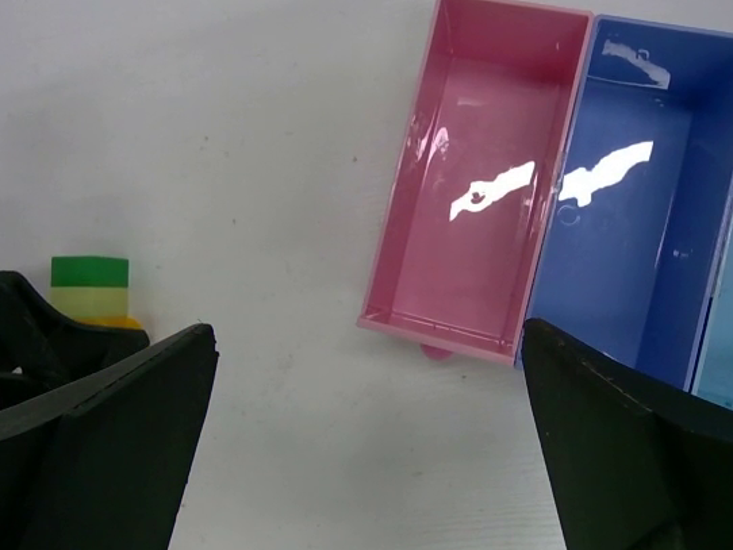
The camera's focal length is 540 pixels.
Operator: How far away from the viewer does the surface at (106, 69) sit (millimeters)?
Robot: The depth is 369 millimeters.
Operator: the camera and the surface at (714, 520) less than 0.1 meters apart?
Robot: Yes.
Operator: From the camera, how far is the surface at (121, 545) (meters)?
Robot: Estimated at 0.098 meters.
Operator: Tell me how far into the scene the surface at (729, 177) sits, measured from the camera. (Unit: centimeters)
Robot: Approximately 22.4 centimeters.
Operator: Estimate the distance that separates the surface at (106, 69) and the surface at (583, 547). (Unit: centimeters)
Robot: That's roughly 39.7 centimeters.
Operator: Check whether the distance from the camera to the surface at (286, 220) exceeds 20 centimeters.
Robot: Yes.
